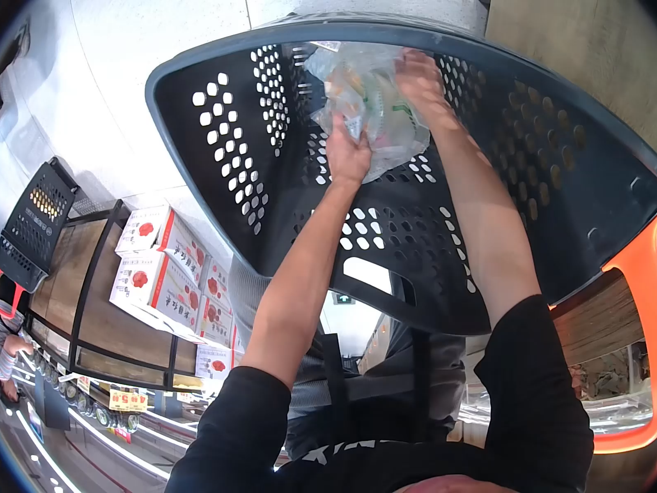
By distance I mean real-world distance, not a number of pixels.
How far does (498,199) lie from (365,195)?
0.303m

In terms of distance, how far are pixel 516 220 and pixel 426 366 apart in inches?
11.98

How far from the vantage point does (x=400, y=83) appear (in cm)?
32.8

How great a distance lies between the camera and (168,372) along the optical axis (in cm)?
128.2

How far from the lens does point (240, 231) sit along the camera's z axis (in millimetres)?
356

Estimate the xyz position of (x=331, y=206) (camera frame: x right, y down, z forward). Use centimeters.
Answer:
(0.4, -5.9, 36.9)

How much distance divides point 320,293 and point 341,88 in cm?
32.7

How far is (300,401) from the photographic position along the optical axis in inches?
16.03

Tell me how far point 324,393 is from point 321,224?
0.990 ft

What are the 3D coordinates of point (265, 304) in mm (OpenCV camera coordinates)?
(-77, 71, 295)

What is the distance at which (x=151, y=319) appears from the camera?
1.172 meters

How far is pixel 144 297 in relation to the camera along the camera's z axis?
32.56 inches

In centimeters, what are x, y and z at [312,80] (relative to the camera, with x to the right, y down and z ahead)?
(-4.2, -40.2, 51.7)

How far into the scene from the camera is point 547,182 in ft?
0.710

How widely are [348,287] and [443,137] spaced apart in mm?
276

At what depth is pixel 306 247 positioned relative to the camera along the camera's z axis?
1.110ft

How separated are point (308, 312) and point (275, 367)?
8.9cm

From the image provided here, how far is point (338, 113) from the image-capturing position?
385 millimetres
